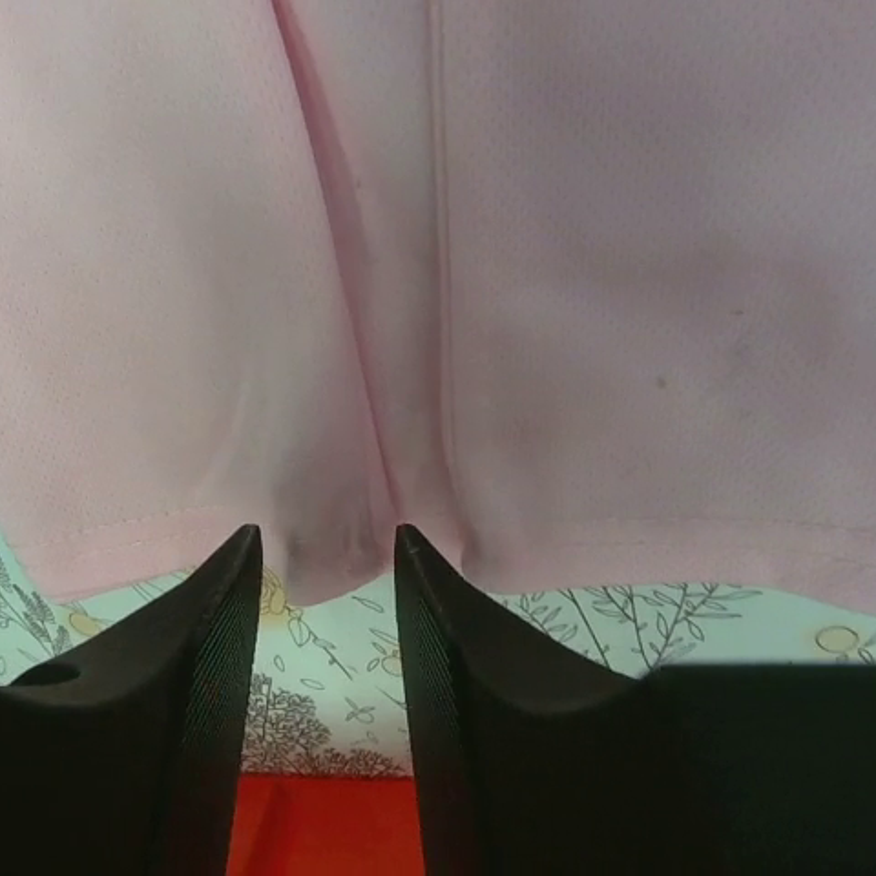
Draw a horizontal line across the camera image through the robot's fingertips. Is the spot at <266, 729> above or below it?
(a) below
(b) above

a

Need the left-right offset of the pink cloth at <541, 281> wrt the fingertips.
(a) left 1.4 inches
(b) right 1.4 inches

b

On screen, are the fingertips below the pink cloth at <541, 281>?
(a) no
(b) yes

b

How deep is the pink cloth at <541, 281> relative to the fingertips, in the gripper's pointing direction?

0.7 inches

